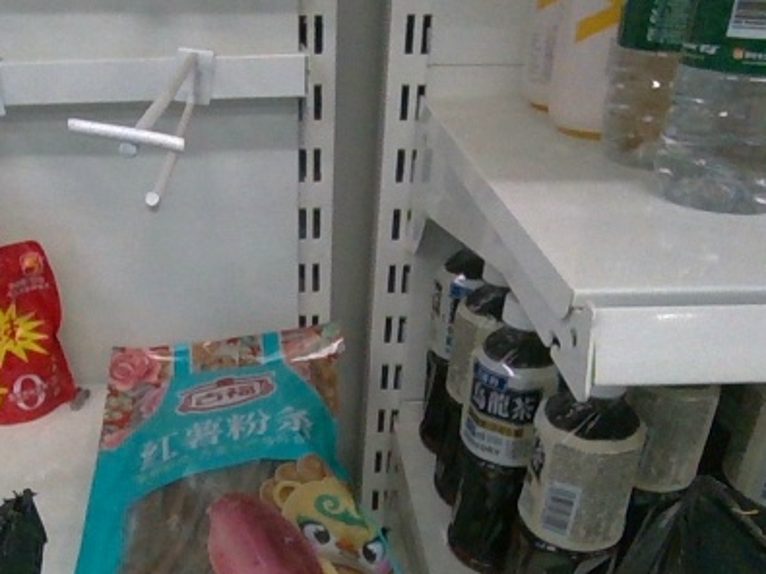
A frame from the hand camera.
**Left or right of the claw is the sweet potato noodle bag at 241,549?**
left

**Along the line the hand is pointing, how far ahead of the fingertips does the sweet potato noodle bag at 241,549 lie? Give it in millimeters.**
251 mm

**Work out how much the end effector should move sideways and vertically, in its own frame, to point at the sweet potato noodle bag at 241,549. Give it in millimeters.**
left 33 mm, then down 254 mm

